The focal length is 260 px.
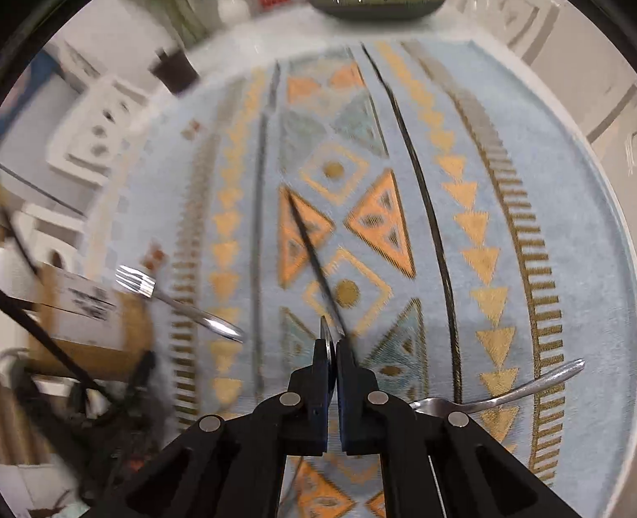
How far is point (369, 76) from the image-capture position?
24.3cm

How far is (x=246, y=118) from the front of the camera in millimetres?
264

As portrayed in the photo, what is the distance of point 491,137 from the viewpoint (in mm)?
170

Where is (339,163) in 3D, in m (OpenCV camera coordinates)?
(0.016, -0.078, 0.199)

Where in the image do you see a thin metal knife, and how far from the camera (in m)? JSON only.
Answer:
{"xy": [311, 253], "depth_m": 0.180}

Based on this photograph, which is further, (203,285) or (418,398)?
(203,285)

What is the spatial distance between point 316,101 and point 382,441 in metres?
0.286

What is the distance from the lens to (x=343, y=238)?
177 millimetres

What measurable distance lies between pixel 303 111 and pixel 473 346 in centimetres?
25.7

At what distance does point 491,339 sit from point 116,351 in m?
0.282

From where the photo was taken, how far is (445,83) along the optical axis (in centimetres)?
20.8

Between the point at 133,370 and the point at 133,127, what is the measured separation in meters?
0.543

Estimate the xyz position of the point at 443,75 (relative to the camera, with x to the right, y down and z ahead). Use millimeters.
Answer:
(143, -221, 218)

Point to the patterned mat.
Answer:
(553, 195)

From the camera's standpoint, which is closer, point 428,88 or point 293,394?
point 293,394

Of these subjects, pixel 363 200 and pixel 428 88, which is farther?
pixel 428 88

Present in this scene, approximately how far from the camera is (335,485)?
121mm

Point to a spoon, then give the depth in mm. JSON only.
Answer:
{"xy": [513, 394], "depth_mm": 110}

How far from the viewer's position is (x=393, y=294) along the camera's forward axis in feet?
0.510

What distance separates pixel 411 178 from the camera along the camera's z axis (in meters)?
0.178

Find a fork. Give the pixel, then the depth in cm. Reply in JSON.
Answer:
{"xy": [178, 303], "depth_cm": 20.0}

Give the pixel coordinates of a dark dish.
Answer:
(378,3)
